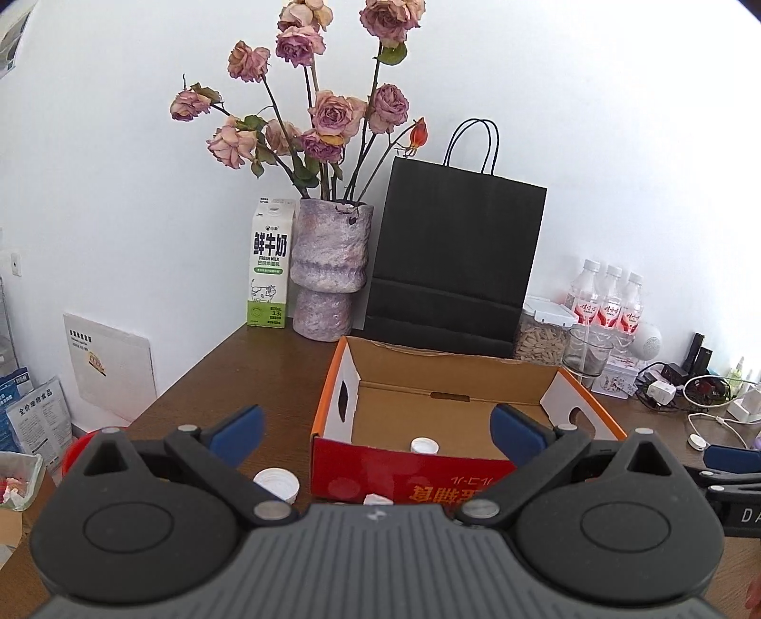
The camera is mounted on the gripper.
direct distance the milk carton at column 273, row 218–the white bottle cap at column 281, row 482 (centimeters) = 44
Distance (the black paper bag at column 458, row 233, the cardboard box at column 384, row 394) (centimeters) = 27
the milk carton measured length (centimeters) = 23
camera depth of the black paper bag (centimeters) = 54
